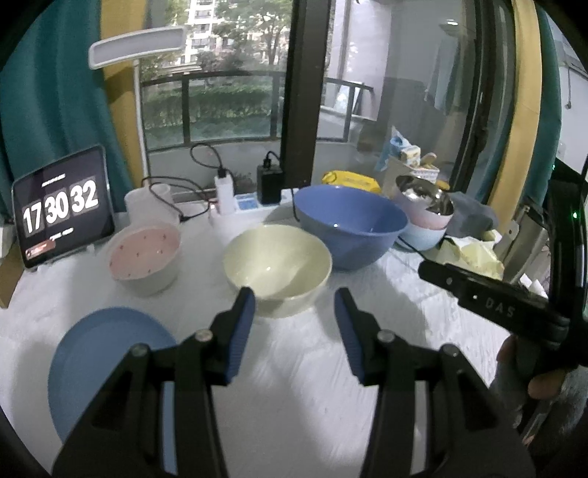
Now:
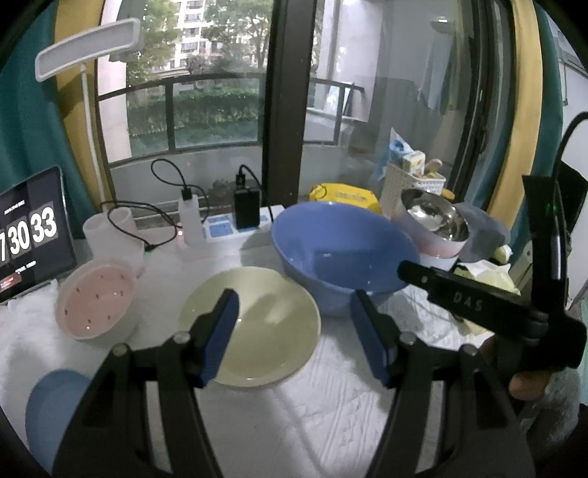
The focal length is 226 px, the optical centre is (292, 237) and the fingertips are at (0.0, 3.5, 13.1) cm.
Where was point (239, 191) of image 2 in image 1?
[266, 172]
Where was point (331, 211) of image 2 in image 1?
[340, 192]
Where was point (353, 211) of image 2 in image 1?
[359, 193]
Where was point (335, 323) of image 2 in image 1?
[343, 273]
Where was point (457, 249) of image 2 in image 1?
[443, 222]
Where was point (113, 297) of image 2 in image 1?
[154, 254]
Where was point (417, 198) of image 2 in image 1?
[409, 182]
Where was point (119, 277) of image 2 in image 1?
[161, 237]
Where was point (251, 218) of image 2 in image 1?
[274, 196]
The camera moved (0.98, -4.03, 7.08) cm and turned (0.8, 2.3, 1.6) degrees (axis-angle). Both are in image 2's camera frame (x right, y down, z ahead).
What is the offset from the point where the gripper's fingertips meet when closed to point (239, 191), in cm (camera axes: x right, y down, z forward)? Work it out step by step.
Same point in image 1: (266, 172)
Lens distortion: small
With the camera's turn undone = (266, 172) rotated by (-0.8, -2.3, -1.6) degrees = (255, 176)
Disparity in x = 255 - 239 = 16 px
Pixels from centre = 255 - 292 = -37 px
Depth = (focal length × move right - pixels from centre × move ahead) / disparity = (226 × 0.98 - (-37) × 7.08) / 16 = (221.48 - (-261.96)) / 16 = 483.44 / 16 = 30.2 cm
Right of the camera ≈ -7.3 cm
Down from the camera ≈ -6.4 cm
Offset = (right, down, depth) - fingertips = (-7.3, -6.4, 30.2) - (0.0, 3.5, 13.1) = (-7.3, -9.9, 17.1) cm
If I closed now, would that point be between the fingertips? no
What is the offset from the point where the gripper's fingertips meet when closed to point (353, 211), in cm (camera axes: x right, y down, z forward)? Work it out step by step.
Same point in image 1: (359, 193)
Lens distortion: too large to triangulate
Depth ≈ 29.6 cm
Right of the camera ≈ 8.3 cm
Down from the camera ≈ -3.5 cm
Offset = (right, down, depth) - fingertips = (8.3, -3.5, 29.6) - (0.0, 3.5, 13.1) = (8.3, -7.0, 16.5) cm
If I closed now, would that point be between the fingertips? no
